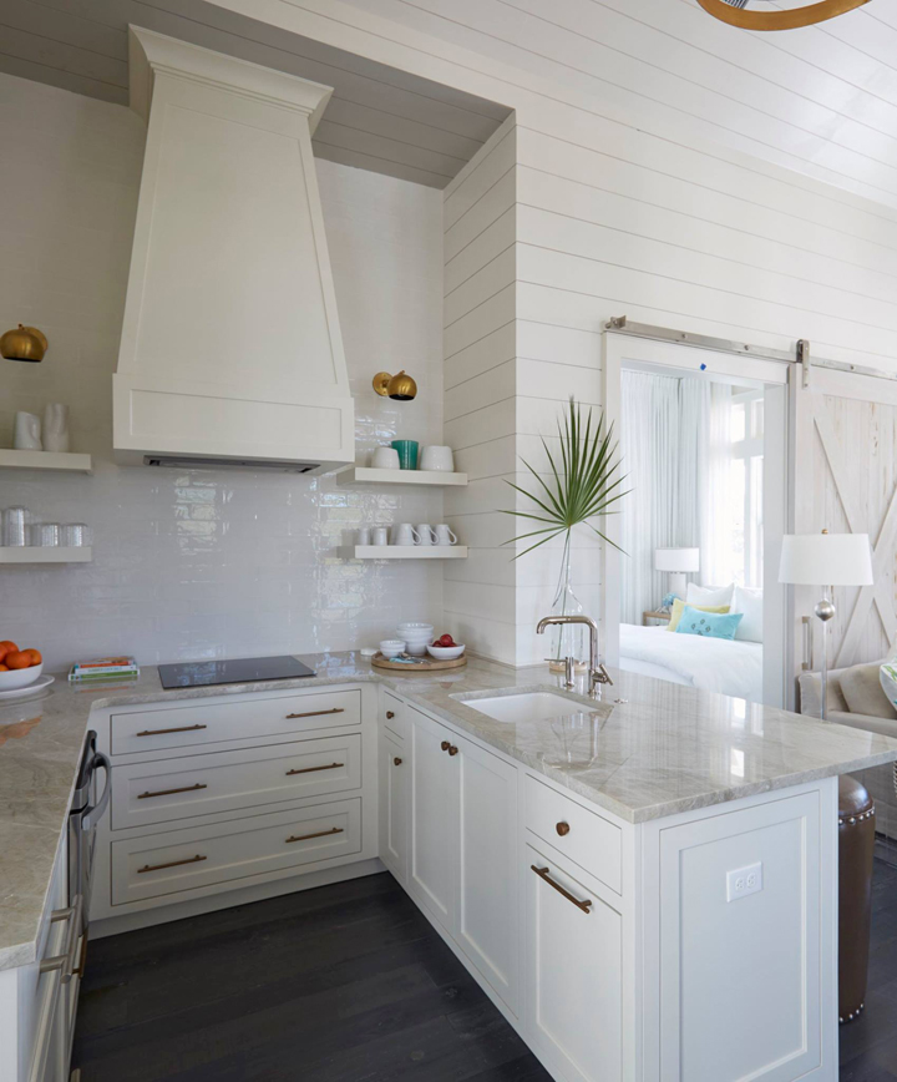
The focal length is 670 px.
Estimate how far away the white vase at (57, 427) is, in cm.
257.2
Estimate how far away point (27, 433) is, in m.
2.52
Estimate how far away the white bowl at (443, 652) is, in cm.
290.4
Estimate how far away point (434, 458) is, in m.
3.24
